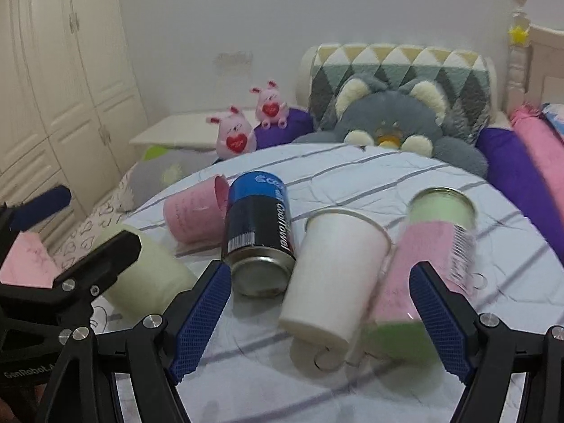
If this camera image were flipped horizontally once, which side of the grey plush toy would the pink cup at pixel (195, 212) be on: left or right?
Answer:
right
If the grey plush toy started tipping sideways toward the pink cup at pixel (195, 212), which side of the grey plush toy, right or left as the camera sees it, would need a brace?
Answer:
left
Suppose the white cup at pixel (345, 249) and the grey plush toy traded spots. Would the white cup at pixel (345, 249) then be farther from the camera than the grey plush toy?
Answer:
yes
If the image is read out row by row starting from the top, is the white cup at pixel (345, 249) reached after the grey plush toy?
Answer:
yes
